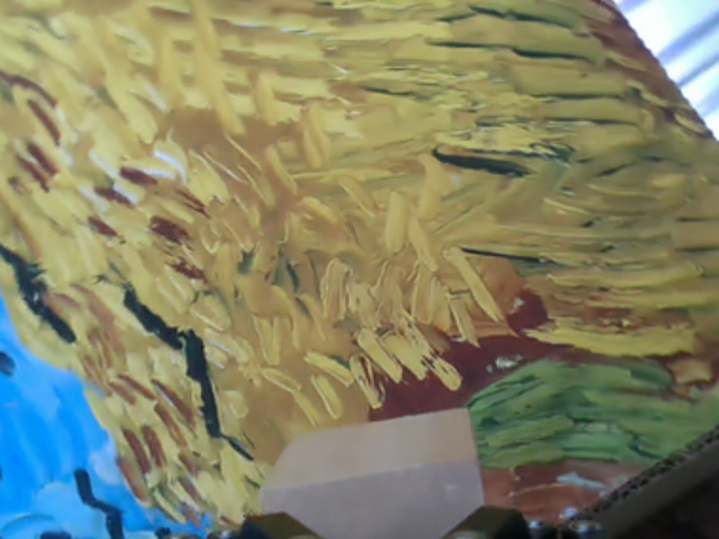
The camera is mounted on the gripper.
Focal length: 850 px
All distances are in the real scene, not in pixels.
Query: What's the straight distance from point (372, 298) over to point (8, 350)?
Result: Around 24.0 centimetres.
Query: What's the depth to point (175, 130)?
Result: Its depth is about 55.6 centimetres.
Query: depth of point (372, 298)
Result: That's 55.7 centimetres.
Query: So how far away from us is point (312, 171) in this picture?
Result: That's 55.4 centimetres.
